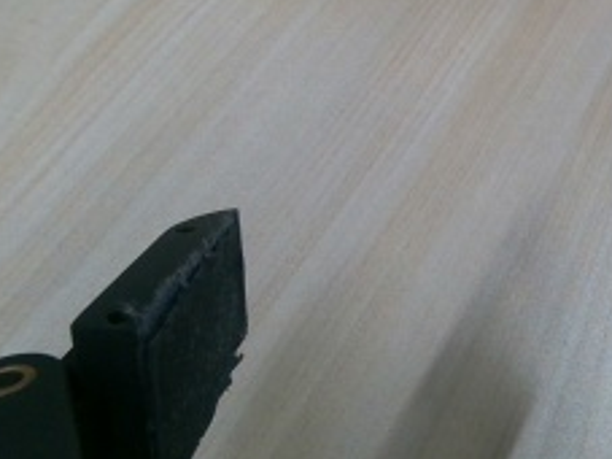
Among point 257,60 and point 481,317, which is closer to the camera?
point 481,317

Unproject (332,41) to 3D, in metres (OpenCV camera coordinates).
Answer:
(0.008, -0.051, 0.157)

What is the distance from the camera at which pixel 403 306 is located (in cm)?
13.0

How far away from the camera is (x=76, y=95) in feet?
0.495

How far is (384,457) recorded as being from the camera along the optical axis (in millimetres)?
118

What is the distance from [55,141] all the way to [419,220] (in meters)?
0.087

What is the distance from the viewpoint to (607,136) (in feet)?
0.479

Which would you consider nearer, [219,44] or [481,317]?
[481,317]

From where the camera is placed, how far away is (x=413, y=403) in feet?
0.401

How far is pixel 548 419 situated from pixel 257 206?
3.16 inches

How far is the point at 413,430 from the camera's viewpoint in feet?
0.394

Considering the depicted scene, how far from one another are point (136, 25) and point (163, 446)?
121 millimetres

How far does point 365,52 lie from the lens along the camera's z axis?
6.15 inches

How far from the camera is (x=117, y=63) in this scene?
0.507 feet

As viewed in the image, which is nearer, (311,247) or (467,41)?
(311,247)

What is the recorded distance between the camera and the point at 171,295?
7.2 cm

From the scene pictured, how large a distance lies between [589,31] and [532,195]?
0.196 ft

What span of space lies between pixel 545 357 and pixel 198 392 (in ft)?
0.267

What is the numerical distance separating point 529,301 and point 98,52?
0.123m

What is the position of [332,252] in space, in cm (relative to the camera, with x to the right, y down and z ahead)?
(0.7, 0.5, 13.5)

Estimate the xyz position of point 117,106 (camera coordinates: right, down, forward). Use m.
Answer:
(-0.045, -0.030, 0.150)
